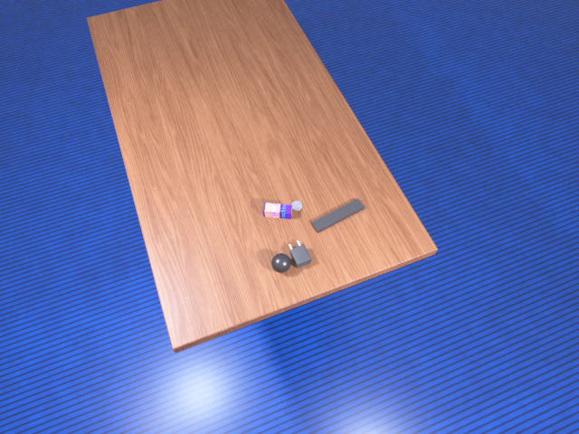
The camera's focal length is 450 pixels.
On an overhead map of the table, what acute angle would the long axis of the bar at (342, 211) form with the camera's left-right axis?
approximately 30°
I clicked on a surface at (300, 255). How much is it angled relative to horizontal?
approximately 0°
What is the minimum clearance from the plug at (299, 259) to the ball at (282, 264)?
approximately 0.008 meters
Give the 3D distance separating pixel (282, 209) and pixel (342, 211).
approximately 0.132 meters
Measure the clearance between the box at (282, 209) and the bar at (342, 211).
approximately 0.046 meters
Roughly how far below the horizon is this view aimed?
approximately 60°
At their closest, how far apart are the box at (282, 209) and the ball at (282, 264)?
approximately 0.095 meters
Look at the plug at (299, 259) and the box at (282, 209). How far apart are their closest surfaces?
approximately 0.060 meters
